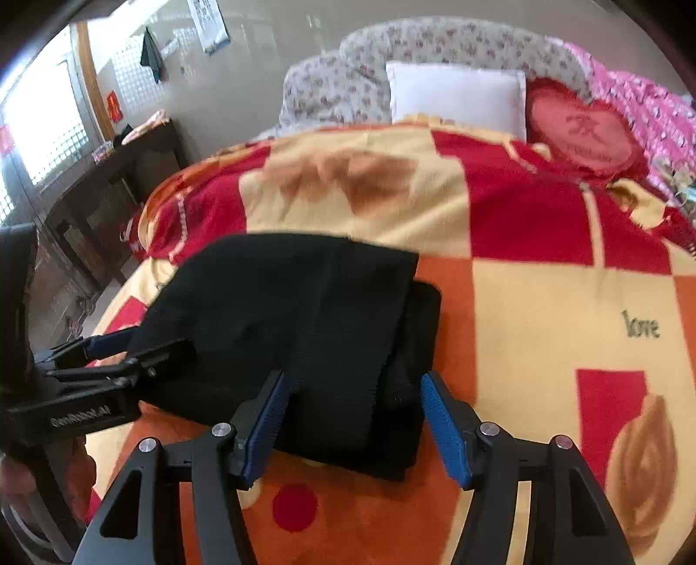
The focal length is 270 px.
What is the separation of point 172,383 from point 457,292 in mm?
212

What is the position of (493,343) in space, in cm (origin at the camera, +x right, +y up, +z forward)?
(10.0, -2.4, 16.7)

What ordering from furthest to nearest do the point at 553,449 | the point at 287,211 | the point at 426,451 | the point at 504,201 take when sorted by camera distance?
the point at 287,211
the point at 504,201
the point at 426,451
the point at 553,449

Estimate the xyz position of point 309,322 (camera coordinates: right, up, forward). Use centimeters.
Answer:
(-2.3, -0.8, 15.0)

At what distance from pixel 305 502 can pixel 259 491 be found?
31 mm

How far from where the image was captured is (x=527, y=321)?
0.558 ft

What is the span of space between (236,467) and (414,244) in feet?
0.674

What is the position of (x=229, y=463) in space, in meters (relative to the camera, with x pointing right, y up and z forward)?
(-0.035, -0.045, 0.063)

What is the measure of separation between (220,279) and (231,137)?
1.481 meters

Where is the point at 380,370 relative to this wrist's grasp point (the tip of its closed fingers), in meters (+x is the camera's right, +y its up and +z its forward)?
(0.014, 0.007, -0.002)

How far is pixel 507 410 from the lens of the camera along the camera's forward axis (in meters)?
0.137

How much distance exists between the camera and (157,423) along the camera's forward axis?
0.165m

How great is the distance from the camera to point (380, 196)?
0.765 ft

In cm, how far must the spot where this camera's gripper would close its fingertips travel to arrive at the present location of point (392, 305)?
4.9

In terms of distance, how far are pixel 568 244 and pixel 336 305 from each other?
21.2cm

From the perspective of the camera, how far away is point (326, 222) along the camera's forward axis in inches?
10.10

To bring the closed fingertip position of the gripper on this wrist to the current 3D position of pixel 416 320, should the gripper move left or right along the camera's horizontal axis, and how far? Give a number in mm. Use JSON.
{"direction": "right", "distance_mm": 39}

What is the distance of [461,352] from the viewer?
169mm

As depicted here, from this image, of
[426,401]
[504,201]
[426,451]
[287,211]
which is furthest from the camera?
[287,211]

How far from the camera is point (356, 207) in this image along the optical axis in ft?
0.803

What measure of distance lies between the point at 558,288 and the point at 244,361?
0.796 ft

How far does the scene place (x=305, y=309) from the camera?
6.09 inches

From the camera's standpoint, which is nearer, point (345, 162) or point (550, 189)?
point (550, 189)

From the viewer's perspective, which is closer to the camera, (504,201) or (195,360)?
(195,360)

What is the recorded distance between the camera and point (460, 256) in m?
0.214

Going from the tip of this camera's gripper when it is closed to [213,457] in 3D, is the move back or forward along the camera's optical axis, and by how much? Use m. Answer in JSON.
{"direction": "back", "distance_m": 0.069}
